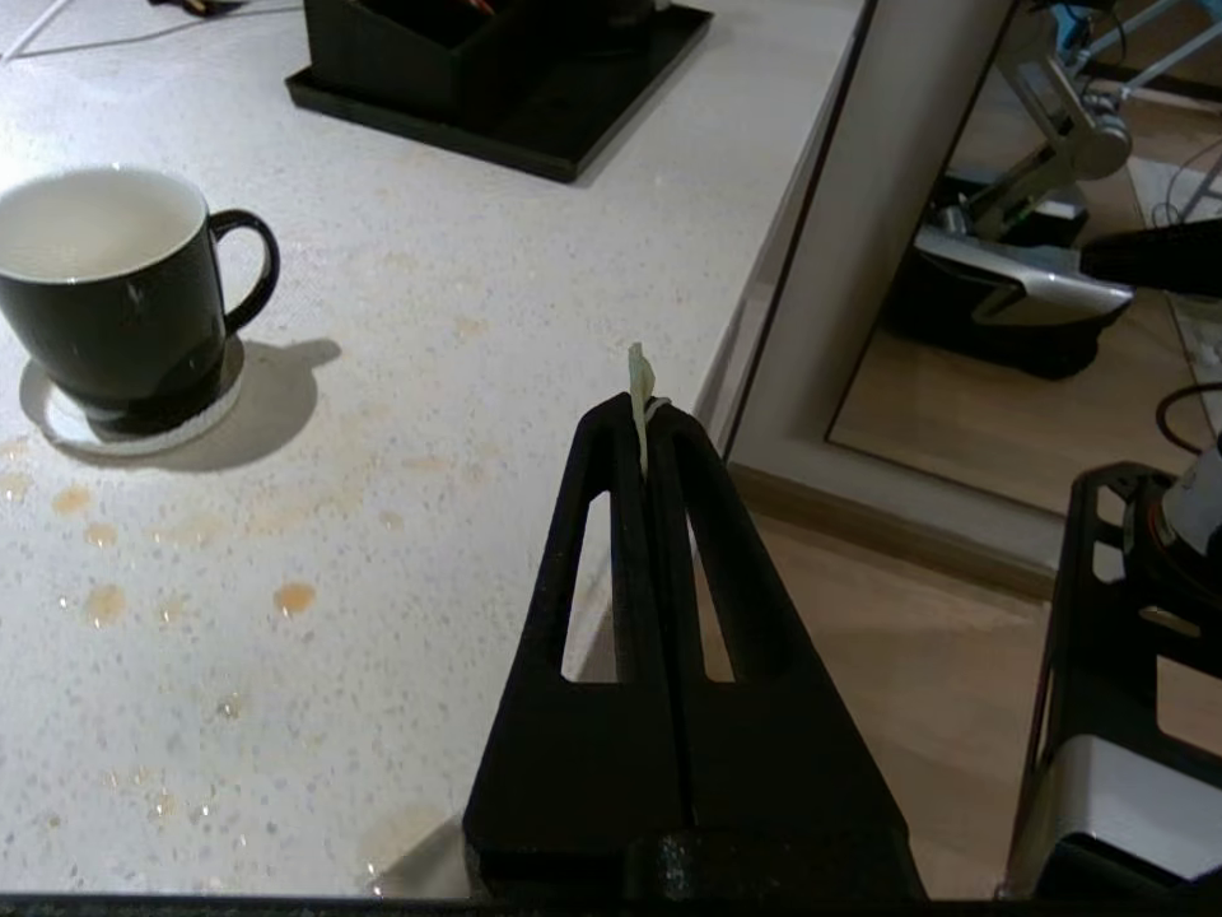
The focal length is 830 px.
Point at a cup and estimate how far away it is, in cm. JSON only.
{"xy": [96, 299], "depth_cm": 32.2}
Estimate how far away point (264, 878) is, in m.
0.270
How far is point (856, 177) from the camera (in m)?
1.046
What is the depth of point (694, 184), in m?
0.597
